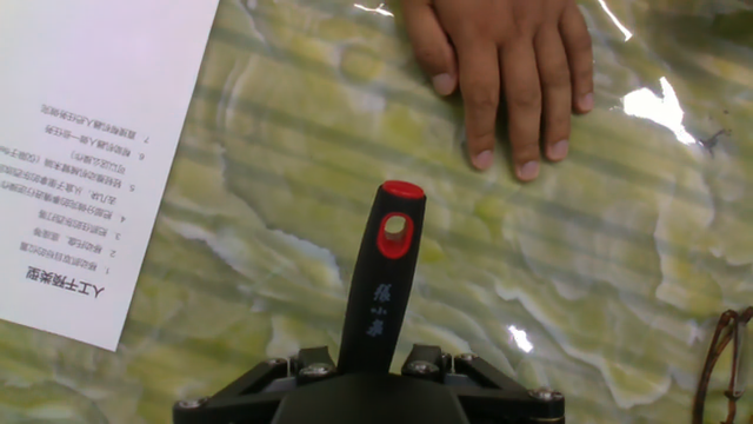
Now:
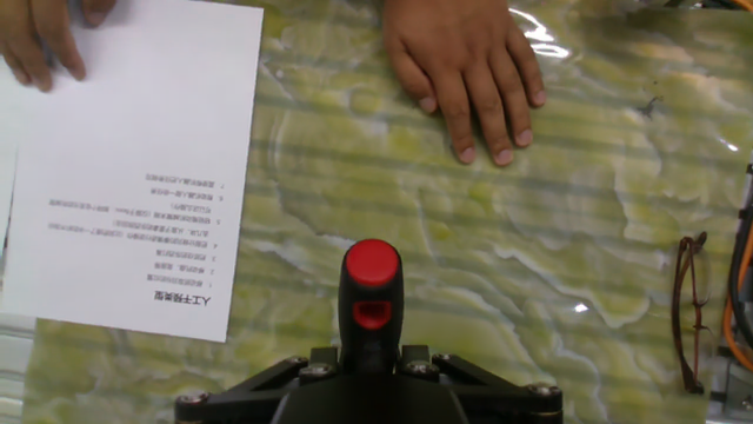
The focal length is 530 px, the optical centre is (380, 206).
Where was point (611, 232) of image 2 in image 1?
[640, 288]
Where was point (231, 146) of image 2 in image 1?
[169, 88]
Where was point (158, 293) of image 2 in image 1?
[32, 271]
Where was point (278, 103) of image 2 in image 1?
[243, 42]
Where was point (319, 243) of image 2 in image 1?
[267, 239]
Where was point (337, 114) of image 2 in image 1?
[321, 74]
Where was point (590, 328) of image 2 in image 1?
[594, 403]
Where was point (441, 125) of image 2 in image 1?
[456, 114]
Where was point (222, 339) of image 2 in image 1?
[112, 347]
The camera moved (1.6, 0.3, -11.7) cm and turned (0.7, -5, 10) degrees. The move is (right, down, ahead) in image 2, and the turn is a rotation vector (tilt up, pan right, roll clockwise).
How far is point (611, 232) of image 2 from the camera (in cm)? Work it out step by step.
In image 1: (640, 288)
Lens distortion: small
Corrected for the turn = (640, 288) rotated by (-0.7, 5, -10) degrees = (712, 246)
Parallax in x = 712 - 611 = 101 px
Pixels from centre = 712 - 380 = 332 px
Depth = (focal length * move right - pixels from centre * move ahead) / parallax = (530 * 1.6 - 332 * (-11.7)) / 101 = (848 - (-3884.4)) / 101 = 4732.4 / 101 = 46.9 cm
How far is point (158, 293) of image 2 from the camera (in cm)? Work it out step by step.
In image 1: (32, 271)
Lens distortion: small
Corrected for the turn = (32, 271) rotated by (-0.7, 5, -10) degrees = (110, 327)
Parallax in x = 110 - 158 = -48 px
Pixels from centre = 110 - 380 = -270 px
Depth = (focal length * move right - pixels from centre * move ahead) / parallax = (530 * 1.6 - (-270) * (-11.7)) / (-48) = (848 - 3159) / (-48) = -2311 / (-48) = 48.1 cm
